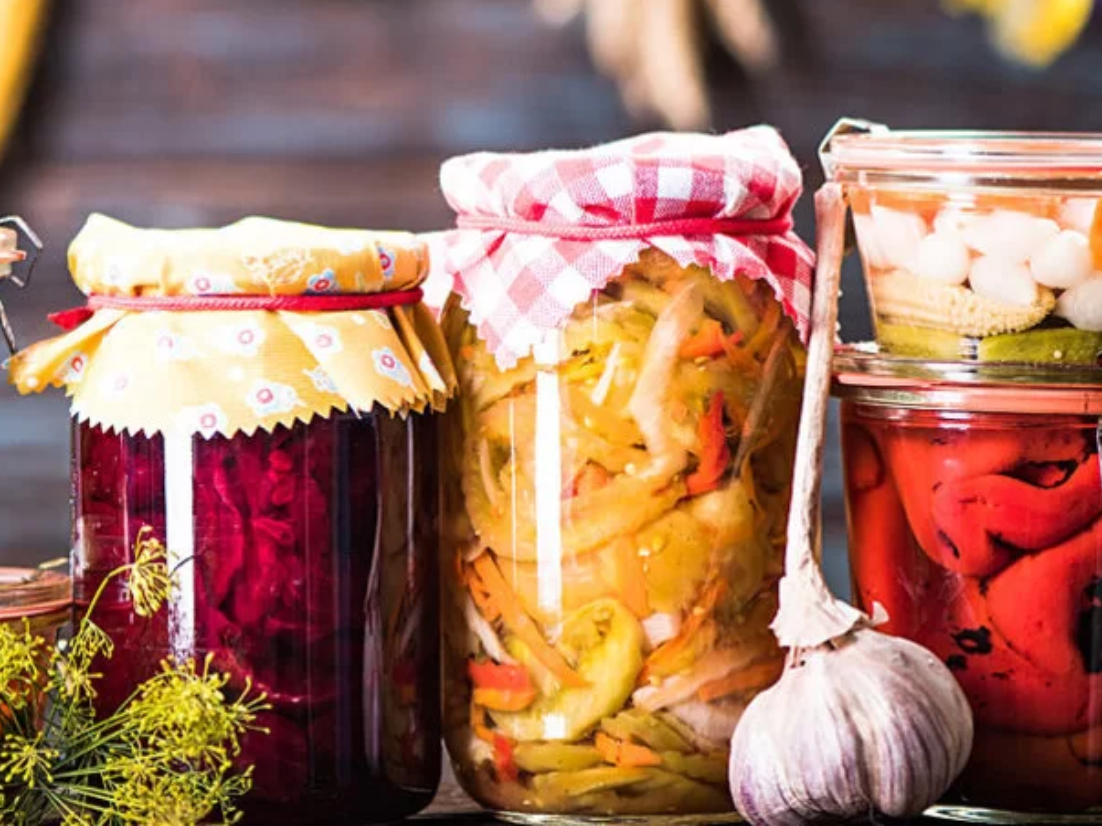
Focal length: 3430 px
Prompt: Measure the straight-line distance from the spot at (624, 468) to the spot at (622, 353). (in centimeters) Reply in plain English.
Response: About 3.1 cm.

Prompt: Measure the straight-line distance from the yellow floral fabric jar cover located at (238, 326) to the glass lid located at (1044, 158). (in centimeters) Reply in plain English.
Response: About 22.1 cm.

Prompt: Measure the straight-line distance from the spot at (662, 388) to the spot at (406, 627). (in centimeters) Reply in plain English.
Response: About 9.8 cm.

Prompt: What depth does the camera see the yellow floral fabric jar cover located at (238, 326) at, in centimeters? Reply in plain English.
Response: It's about 93.2 cm away.

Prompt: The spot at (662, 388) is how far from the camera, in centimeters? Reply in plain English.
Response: The depth is 92.6 cm.

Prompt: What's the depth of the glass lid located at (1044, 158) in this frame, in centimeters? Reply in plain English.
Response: Looks like 91.5 cm.

